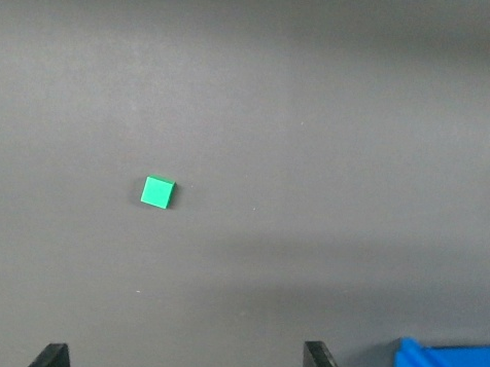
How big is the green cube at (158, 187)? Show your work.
Actual span ~ 4.1 cm
Edge pixels: (153, 204), (162, 177)
Span in pixels = sqrt((162 - 153)**2 + (204 - 177)**2) = 28 px
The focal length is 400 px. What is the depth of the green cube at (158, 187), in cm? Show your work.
Depth = focal length * actual span / span in pixels = 400 * 4.1 / 28 = 58.6 cm
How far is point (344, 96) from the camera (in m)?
0.55
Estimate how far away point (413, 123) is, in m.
0.56
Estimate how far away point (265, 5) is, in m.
0.53
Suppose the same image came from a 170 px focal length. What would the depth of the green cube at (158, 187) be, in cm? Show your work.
Depth = focal length * actual span / span in pixels = 170 * 4.1 / 28 = 24.9 cm
